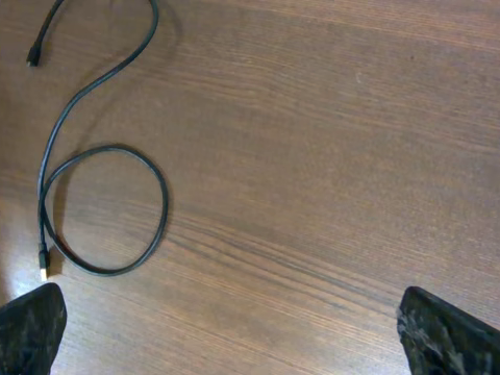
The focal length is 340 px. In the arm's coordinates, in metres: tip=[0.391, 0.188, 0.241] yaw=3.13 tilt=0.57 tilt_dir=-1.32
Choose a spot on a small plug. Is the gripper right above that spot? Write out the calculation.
Small plug: at (43, 255)
Going straight down, the gripper lands at: (273, 251)
Error right in the image ≈ -0.254 m
Error up in the image ≈ -0.010 m
Image right, in the arm's axes = (cos(yaw), sin(yaw)) = (cos(3.13), sin(3.13)) = (-1.000, 0.012)
Image up, in the arm's axes = (-sin(yaw), cos(yaw)) = (-0.012, -1.000)
Move = error right × image right + error up × image up = -0.254 × (-1.000, 0.012) + (-0.010) × (-0.012, -1.000) = (0.254, 0.007) m
New position = tip + move = (0.391, 0.188) + (0.254, 0.007) = (0.645, 0.195) m
Length of the move = √(0.254² + 0.007²) = 0.254 m
Lined up (within 0.02 m)? 0.254 ≥ 0.02, so no
